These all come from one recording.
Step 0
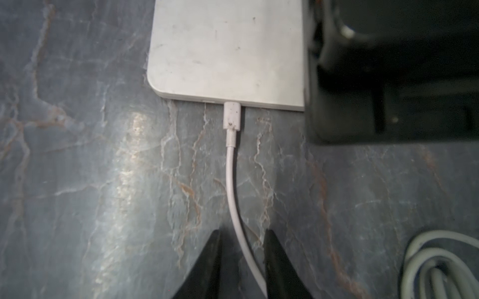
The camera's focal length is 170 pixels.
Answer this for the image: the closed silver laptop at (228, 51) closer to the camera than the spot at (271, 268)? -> No.
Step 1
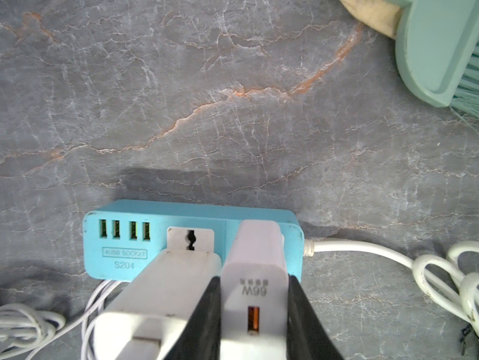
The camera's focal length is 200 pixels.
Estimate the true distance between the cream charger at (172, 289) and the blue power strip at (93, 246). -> 86 millimetres.
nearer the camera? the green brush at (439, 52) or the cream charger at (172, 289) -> The cream charger.
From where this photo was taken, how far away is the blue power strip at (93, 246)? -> 150 millimetres.
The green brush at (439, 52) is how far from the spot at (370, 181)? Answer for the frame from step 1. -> 94 millimetres.
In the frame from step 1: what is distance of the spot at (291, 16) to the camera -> 150 millimetres.
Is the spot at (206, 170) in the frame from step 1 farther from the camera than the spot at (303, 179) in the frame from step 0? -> Yes.
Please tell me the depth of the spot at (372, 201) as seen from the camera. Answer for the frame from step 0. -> 119 millimetres.
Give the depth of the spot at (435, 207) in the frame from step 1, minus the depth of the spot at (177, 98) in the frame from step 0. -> 56 millimetres.
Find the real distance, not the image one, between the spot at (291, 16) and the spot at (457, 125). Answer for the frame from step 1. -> 154 millimetres.
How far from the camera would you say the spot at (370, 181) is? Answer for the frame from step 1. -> 160 millimetres.
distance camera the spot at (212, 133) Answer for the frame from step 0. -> 108 millimetres.
